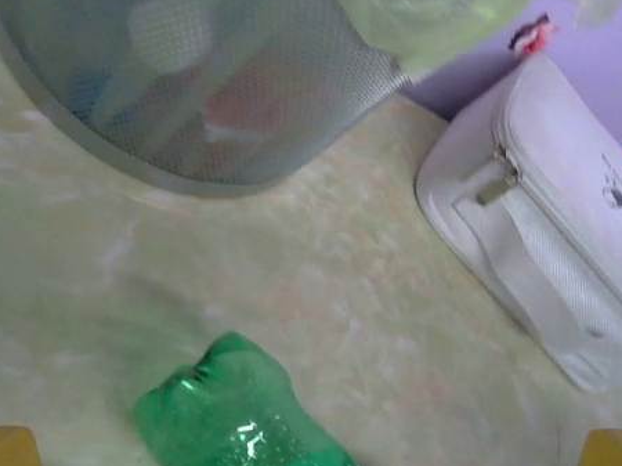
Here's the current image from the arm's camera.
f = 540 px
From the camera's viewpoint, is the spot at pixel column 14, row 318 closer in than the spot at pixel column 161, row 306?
yes

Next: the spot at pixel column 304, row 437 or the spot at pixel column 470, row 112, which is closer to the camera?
the spot at pixel column 304, row 437

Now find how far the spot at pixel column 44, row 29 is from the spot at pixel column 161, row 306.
13.5 centimetres

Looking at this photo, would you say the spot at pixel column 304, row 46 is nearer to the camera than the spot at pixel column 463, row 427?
yes

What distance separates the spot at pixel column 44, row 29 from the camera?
24.1 centimetres

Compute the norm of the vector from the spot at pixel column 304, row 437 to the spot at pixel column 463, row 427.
18.2 centimetres

